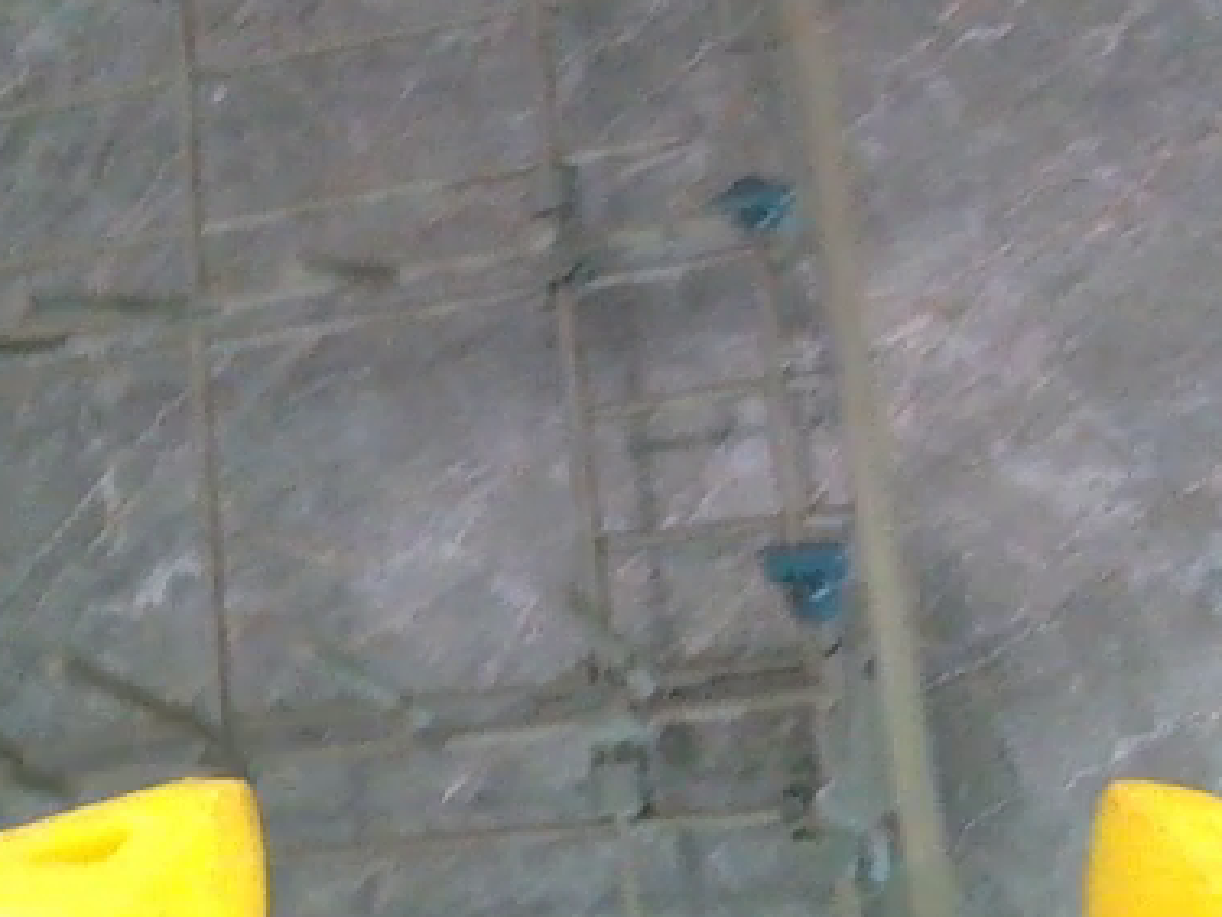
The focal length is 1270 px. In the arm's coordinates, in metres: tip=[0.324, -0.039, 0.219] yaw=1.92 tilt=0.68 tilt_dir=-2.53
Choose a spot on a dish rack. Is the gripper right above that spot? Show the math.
Dish rack: at (245, 300)
Where the gripper would land: (861, 687)
Gap right in the image ≈ -0.157 m
Gap up in the image ≈ 0.098 m
Image right, in the arm's axes = (cos(yaw), sin(yaw)) = (cos(1.92), sin(1.92)) = (-0.342, 0.940)
Image up, in the arm's axes = (-sin(yaw), cos(yaw)) = (-0.940, -0.342)
Move = gap right · image right + gap up · image up = -0.157 · (-0.342, 0.940) + 0.098 · (-0.940, -0.342) = (-0.038, -0.181) m
Goal = tip + move = (0.324, -0.039) + (-0.038, -0.181) = (0.286, -0.220) m
Length of the move = √((-0.038)² + (-0.181)²) = 0.185 m
Lined up (within 0.02 m)? 0.185 ≥ 0.02, so no
